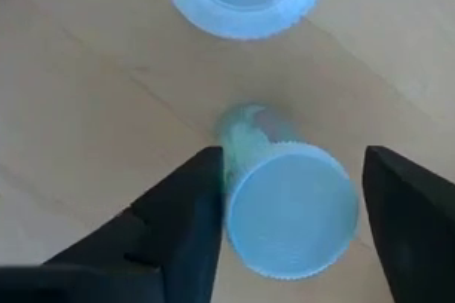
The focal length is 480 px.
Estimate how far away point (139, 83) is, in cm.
14.9
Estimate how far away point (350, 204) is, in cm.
9.4
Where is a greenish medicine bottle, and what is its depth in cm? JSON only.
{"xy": [284, 213], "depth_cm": 9.2}
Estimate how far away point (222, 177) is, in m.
0.09
